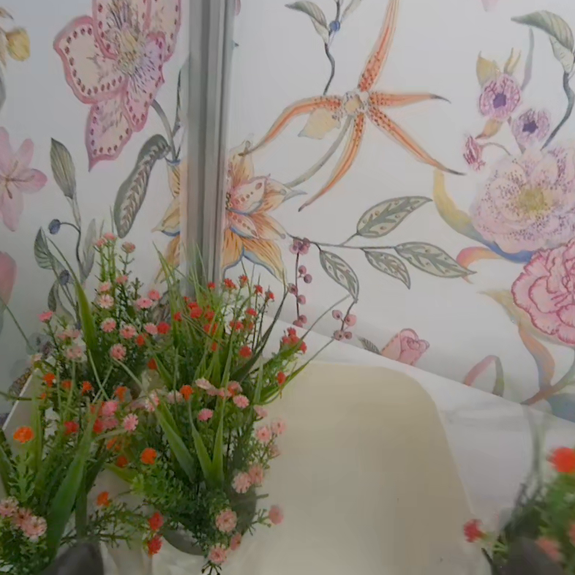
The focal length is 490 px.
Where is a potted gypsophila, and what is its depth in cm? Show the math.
Position in the image: (206, 431)
Endpoints: (134, 439), (272, 460)
Size in pixels = √((272 - 134)² + (460 - 439)²) = 140 px
Real size ≈ 8.6 cm
Depth = focal length · real size / size in pixels = 490 · 8.6 / 140 = 30.1 cm
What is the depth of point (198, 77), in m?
0.503
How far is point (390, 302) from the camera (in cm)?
60.0
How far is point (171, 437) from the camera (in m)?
0.294
